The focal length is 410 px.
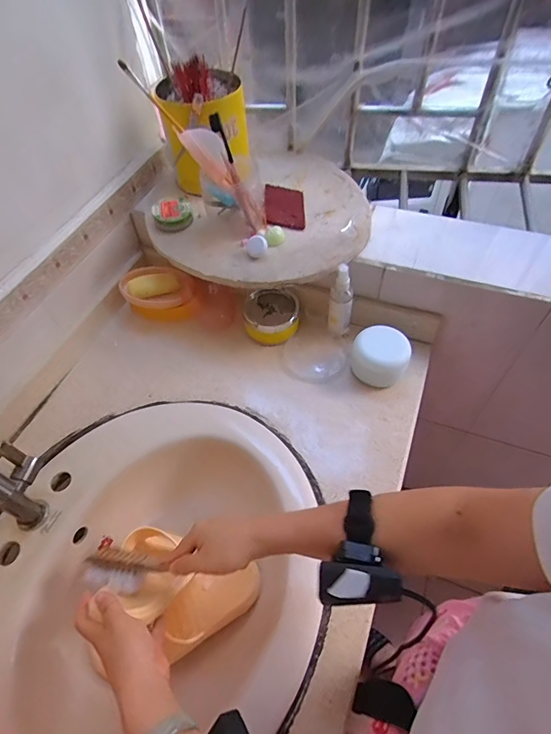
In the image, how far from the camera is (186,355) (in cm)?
72.2

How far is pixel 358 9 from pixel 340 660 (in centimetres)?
94.9

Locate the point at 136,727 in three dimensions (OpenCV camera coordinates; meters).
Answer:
(-0.112, 0.291, 0.333)

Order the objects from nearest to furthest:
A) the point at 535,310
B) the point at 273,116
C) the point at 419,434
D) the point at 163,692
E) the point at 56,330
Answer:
1. the point at 163,692
2. the point at 535,310
3. the point at 56,330
4. the point at 273,116
5. the point at 419,434

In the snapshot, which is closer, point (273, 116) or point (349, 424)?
point (349, 424)

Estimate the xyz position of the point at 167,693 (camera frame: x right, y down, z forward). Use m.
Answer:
(-0.094, 0.283, 0.358)

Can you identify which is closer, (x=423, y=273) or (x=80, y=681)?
(x=80, y=681)

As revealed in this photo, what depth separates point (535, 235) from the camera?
69.2 centimetres

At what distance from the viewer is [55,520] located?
0.568 m

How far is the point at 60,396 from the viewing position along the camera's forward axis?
69.7 centimetres

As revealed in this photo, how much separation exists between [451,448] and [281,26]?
91.3cm

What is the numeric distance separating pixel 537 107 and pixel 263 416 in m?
0.848

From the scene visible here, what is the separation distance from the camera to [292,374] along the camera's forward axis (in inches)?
27.71

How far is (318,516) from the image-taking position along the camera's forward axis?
1.315 feet

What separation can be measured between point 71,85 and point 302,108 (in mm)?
426

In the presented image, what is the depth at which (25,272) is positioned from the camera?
24.32 inches

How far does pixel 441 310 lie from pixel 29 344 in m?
0.680

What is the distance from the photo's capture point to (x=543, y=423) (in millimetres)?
824

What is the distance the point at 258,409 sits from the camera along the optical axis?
667 mm

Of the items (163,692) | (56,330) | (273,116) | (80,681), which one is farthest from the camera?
(273,116)

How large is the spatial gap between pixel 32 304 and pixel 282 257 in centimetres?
39.6

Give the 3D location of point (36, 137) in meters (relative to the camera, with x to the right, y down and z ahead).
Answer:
(-0.347, -0.333, 0.600)

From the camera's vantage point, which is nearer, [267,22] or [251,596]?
[251,596]
